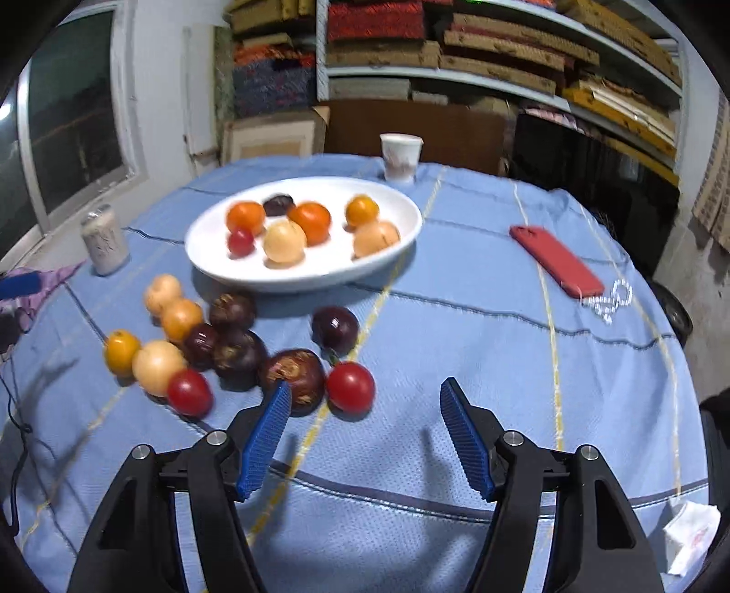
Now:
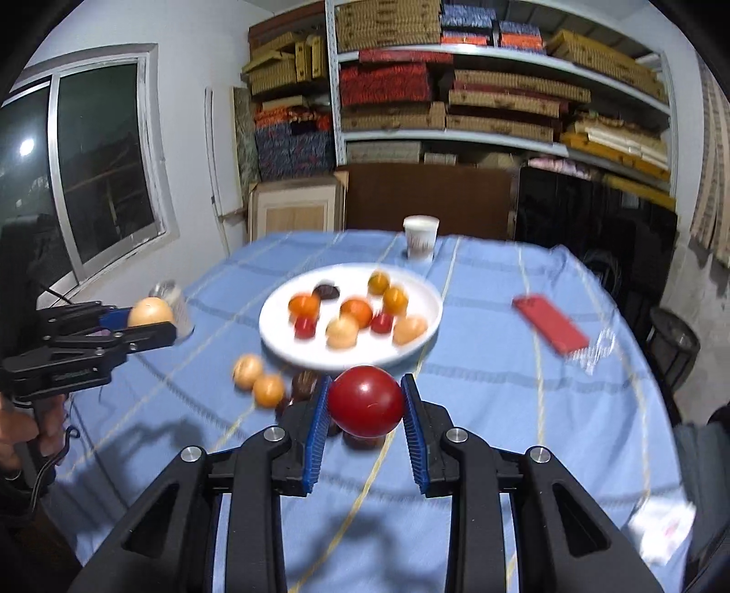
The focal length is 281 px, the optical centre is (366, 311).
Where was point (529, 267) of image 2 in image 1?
[526, 202]
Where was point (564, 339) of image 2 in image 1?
[575, 280]
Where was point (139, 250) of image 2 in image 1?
[105, 195]
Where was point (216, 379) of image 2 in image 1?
[135, 310]
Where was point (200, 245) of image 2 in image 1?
[169, 186]
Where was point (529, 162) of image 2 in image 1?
[527, 111]
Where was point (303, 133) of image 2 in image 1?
[285, 69]
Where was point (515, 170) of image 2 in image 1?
[511, 117]
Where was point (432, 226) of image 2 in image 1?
[414, 142]
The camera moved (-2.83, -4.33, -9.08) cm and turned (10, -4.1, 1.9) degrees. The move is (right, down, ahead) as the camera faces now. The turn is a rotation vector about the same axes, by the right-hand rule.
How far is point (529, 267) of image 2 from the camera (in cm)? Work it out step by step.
Same point in image 1: (526, 202)
Lens distortion: too large to triangulate
Depth ≈ 54.2 cm
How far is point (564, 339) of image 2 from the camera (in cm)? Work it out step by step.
Same point in image 1: (575, 280)
Lens distortion: too large to triangulate
Depth ≈ 33.5 cm
